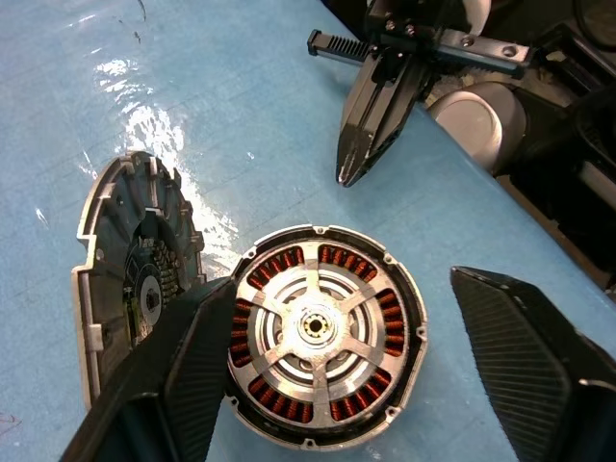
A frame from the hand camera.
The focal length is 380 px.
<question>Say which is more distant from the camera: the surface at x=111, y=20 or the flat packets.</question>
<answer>No flat packets in this image.</answer>
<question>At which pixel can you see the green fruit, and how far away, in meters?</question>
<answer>No green fruit in view.</answer>
